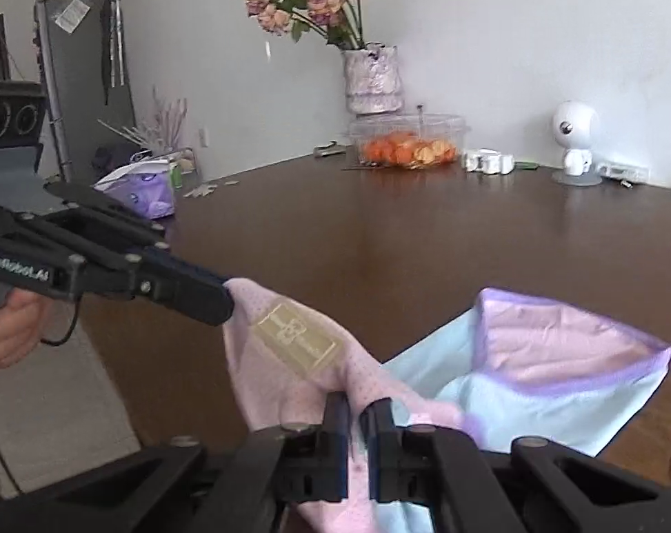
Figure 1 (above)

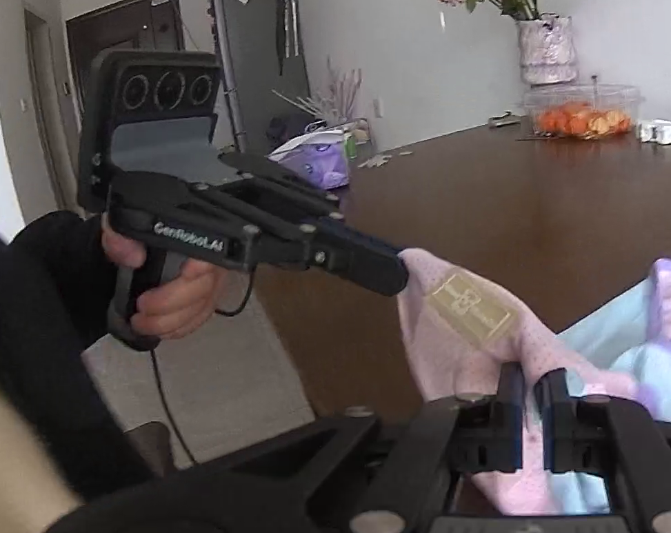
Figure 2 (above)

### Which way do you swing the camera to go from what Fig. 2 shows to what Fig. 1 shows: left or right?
right

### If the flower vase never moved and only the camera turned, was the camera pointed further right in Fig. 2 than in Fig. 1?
no

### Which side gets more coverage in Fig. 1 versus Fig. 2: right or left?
right

